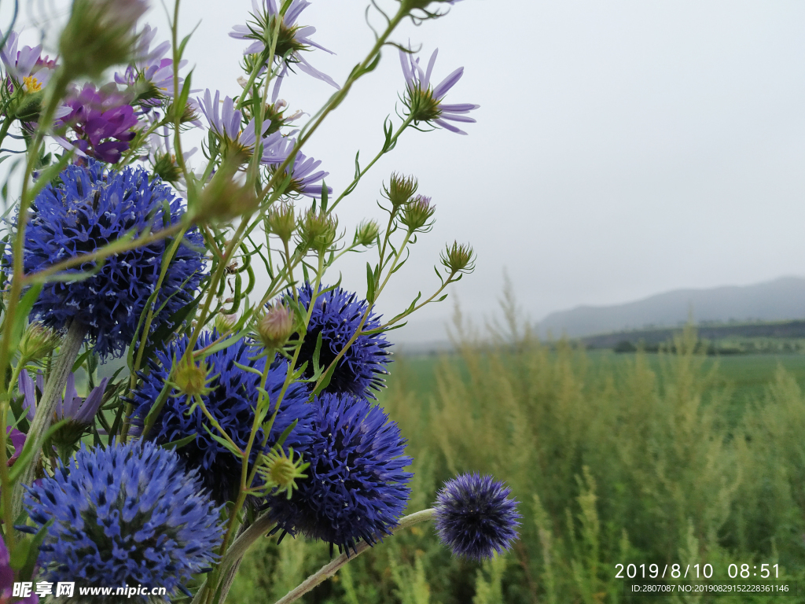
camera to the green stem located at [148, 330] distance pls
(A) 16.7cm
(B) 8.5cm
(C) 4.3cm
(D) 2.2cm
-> (A)
